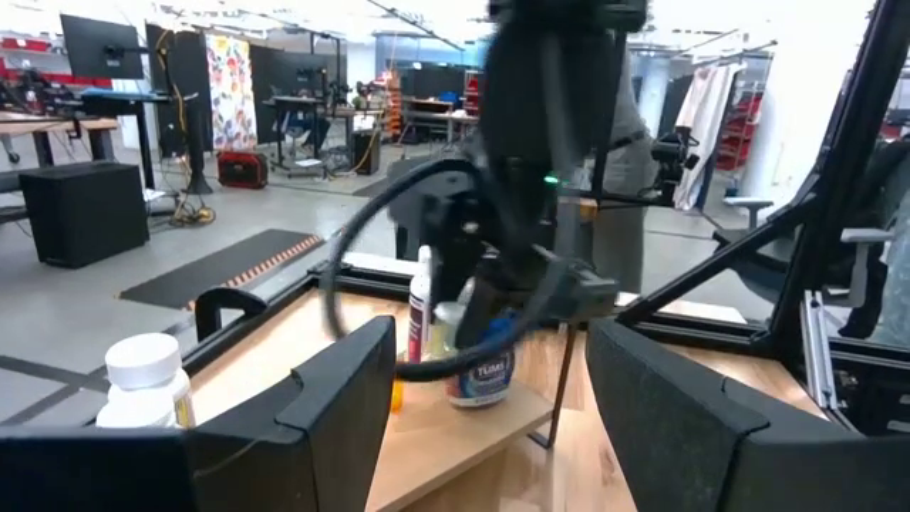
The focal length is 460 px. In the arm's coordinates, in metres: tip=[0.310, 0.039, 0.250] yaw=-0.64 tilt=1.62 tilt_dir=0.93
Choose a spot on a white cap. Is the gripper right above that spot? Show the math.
White cap: pixel (144, 361)
Where the gripper would land: below the picture
Offset right in the picture: about -0.219 m
Offset up in the picture: about 0.181 m
Picture right, in the arm's axes = (cos(yaw), sin(yaw)) = (cos(-0.64), sin(-0.64)) = (0.802, -0.597)
Picture up, in the arm's axes = (-sin(yaw), cos(yaw)) = (0.597, 0.802)
Move = offset right * picture right + offset up * picture up = -0.219 * (0.802, -0.597) + 0.181 * (0.597, 0.802) = (-0.068, 0.276) m
Target = tip + move = (0.310, 0.039) + (-0.068, 0.276) = (0.242, 0.315) m
Length of the move = sqrt((-0.068)^2 + 0.276^2) = 0.284 m
Lined up (within 0.02 m)? 0.284 >= 0.02, so no
